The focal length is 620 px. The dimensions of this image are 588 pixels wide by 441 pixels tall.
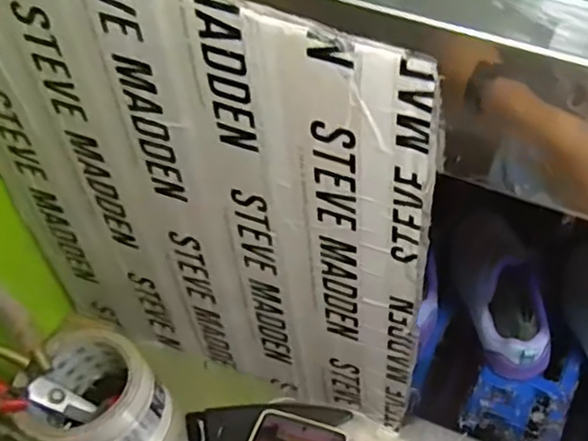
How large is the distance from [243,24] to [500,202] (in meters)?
0.42

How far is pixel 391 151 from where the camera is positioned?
330mm

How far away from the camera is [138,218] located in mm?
489

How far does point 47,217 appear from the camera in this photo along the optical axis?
550mm

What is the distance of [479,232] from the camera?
26.29 inches

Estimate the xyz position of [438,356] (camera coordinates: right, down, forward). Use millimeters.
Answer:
(183, 174, 758)

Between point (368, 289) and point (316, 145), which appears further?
point (368, 289)

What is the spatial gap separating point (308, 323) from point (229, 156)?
141 millimetres

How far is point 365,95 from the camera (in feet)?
1.04

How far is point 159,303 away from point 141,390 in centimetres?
8.6

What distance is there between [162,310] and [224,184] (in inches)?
7.63

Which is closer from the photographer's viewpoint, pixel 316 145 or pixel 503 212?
pixel 316 145

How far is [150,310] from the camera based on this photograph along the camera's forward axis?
1.895 ft

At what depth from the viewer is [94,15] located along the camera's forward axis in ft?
1.27

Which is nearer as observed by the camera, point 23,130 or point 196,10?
point 196,10

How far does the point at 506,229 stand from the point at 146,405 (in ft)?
1.33

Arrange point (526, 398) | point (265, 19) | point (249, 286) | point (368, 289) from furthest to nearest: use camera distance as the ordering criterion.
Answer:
point (526, 398), point (249, 286), point (368, 289), point (265, 19)

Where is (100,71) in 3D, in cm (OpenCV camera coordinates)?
(-10.6, -8.1, 41.4)

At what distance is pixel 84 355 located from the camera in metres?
0.56

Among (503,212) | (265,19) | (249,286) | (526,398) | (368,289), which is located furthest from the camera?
(503,212)

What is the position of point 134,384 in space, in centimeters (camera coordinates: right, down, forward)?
(-12.0, 12.9, 49.8)

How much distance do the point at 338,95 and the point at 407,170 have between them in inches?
1.99

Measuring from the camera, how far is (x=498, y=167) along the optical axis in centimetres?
88.4
